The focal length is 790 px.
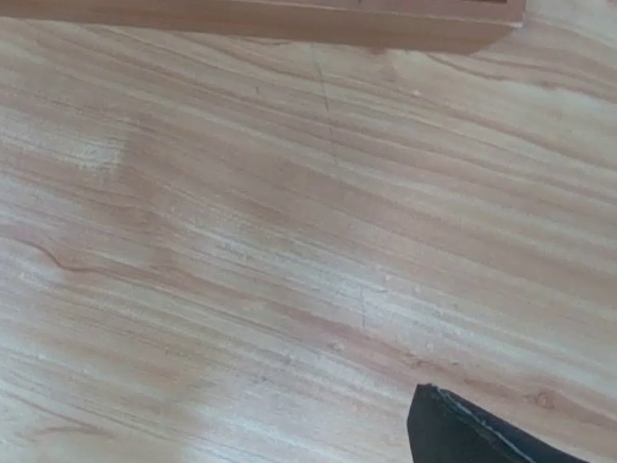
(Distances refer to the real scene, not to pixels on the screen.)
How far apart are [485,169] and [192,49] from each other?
12.6 cm

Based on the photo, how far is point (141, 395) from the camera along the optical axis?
0.31 metres

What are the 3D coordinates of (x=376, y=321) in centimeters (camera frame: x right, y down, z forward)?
(2.7, 3.7, 32.8)

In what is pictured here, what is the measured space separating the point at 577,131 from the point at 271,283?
0.14m

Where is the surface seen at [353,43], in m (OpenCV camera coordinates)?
(0.016, -0.073, 0.326)

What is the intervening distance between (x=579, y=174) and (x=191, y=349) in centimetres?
17.2

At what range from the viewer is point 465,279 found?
0.33m

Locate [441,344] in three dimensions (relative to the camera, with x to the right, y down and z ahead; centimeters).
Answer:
(5.3, 4.7, 33.3)

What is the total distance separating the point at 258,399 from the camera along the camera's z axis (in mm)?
320

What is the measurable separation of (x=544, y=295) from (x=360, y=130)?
10.2 centimetres

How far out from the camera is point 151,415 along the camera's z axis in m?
0.31

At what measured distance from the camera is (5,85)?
0.992 feet

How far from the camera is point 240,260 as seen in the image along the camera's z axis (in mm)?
319

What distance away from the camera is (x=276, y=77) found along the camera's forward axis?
12.63 inches

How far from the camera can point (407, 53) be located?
0.33 meters

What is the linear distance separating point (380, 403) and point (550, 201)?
0.350 ft

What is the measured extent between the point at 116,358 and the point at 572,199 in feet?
0.64

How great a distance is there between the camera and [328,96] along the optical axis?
1.064 ft
